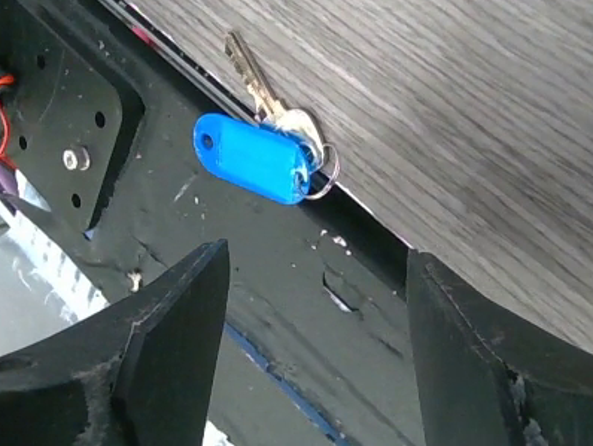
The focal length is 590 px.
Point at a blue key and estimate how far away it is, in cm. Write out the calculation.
Location: (265, 161)
Edges: (240, 186), (264, 127)
Size in the image = sqrt((264 - 240)^2 + (186 - 127)^2) = 64 px
Real size: about 2.1 cm
Distance from the camera = focal length * real size / size in the image = 590 * 2.1 / 64 = 19.4 cm
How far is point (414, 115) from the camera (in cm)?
15.6
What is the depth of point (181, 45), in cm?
19.7
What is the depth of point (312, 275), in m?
0.187
